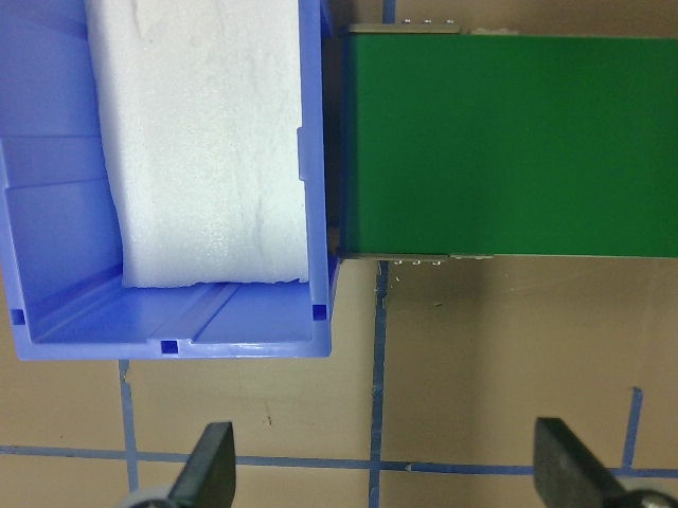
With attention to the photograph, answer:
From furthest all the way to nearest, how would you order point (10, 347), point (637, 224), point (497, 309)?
1. point (10, 347)
2. point (497, 309)
3. point (637, 224)

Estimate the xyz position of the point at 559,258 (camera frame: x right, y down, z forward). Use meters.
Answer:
(0.190, 0.002, 0.427)

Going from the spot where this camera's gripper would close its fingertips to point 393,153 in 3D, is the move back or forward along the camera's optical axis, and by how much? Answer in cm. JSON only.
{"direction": "forward", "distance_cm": 18.4}

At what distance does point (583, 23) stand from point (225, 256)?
1.119 ft

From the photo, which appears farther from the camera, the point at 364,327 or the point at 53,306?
the point at 364,327

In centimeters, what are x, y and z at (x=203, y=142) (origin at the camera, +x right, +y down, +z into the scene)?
(-10.8, -8.9, 38.4)

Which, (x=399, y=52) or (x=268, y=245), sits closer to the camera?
(x=399, y=52)

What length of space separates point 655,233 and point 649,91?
98 mm

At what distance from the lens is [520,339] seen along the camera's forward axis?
445 millimetres

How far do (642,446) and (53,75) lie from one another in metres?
0.585

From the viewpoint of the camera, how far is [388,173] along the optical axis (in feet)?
1.139

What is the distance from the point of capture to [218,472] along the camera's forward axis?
13.0cm

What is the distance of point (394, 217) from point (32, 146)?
243 millimetres

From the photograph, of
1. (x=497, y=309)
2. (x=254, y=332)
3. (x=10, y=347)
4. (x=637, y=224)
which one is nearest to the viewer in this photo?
(x=254, y=332)

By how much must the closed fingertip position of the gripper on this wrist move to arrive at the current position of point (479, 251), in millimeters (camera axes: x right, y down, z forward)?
(87, -61, 194)

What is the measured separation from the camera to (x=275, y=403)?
0.468 metres

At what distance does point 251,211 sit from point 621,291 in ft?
1.074

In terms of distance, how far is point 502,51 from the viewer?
1.074 feet

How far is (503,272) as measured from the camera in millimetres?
432

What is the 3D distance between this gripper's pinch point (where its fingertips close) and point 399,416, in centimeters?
32.3

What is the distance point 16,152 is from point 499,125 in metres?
0.311

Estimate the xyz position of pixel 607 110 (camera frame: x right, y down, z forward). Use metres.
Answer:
(0.181, -0.099, 0.334)

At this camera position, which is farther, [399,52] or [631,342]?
[631,342]

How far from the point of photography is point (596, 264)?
1.401 ft

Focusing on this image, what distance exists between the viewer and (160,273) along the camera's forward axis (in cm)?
40.7

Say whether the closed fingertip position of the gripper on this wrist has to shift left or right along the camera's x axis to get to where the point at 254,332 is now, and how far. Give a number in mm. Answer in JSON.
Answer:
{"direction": "left", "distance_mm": 69}

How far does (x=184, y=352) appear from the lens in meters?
0.307
